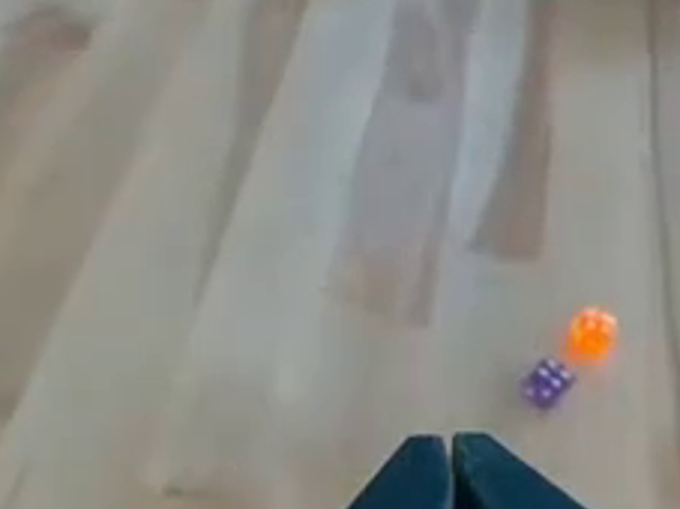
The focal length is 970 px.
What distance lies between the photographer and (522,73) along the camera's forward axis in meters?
0.504

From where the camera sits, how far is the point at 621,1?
0.569 meters

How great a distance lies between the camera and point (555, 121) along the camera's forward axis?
1.582 feet

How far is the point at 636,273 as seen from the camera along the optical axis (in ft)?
1.364

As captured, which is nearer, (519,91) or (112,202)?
(112,202)

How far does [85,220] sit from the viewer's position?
388 millimetres

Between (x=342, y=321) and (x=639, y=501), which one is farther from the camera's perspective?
(x=342, y=321)

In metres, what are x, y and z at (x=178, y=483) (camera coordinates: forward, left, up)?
(0.315, 0.052, -0.075)

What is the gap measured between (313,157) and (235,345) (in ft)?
0.365

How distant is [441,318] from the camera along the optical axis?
38.2 centimetres

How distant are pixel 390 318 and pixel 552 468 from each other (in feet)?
0.277

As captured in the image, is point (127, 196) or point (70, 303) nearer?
point (70, 303)

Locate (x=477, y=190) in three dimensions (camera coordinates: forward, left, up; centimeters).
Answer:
(43.8, -6.2, 2.8)

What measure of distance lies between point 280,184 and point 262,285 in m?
0.058

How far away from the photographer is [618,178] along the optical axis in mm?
459

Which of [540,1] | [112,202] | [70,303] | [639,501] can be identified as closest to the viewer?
[639,501]

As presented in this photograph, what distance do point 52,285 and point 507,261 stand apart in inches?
7.18

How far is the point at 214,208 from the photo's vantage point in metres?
0.403

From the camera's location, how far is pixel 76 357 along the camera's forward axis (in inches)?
13.49

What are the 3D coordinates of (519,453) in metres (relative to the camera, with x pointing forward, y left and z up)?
(0.344, -0.065, -0.072)

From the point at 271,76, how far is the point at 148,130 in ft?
0.231

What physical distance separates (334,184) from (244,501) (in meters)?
0.158

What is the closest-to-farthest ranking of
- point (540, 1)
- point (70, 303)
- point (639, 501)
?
point (639, 501) → point (70, 303) → point (540, 1)
